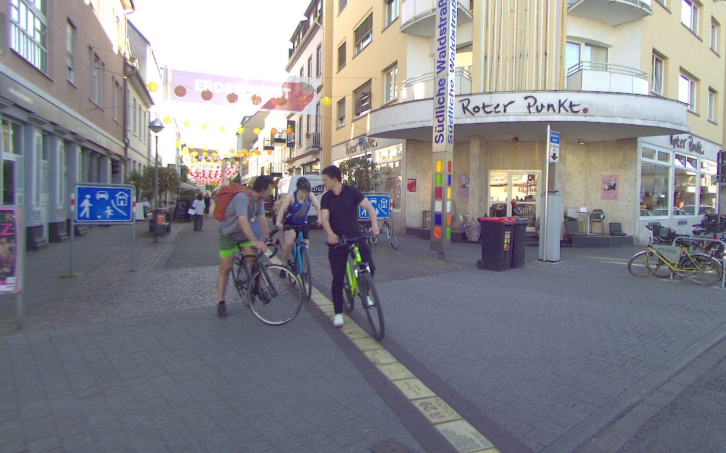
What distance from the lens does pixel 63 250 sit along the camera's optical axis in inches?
446

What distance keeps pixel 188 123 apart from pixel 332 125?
818 cm

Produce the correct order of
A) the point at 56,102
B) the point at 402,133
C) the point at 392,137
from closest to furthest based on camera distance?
the point at 56,102 < the point at 402,133 < the point at 392,137

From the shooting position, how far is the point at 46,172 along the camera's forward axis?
1340 cm

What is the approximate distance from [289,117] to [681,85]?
31.1 metres

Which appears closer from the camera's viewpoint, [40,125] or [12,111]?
[12,111]

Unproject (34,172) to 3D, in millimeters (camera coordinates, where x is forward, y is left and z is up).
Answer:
(11782, 8088, 1291)

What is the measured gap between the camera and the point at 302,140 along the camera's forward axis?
119ft

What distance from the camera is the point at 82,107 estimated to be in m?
16.5

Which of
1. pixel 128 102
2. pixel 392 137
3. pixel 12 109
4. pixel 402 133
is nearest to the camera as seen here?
pixel 12 109

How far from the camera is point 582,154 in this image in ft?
53.8

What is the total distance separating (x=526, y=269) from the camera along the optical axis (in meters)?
9.31

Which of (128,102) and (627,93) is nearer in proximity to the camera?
(627,93)

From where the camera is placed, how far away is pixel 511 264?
9.62m

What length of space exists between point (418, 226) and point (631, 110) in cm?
756

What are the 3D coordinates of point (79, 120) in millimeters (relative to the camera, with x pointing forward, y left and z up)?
(15854, 9474, 3423)

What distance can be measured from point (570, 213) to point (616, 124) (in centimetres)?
322

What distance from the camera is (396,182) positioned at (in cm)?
2287

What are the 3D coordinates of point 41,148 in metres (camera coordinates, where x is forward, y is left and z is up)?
(13.54, 9.12, 2.14)

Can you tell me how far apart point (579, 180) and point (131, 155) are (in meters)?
24.5

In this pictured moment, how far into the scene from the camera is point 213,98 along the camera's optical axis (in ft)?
60.8

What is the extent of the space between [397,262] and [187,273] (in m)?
4.25

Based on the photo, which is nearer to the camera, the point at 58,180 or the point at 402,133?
the point at 58,180
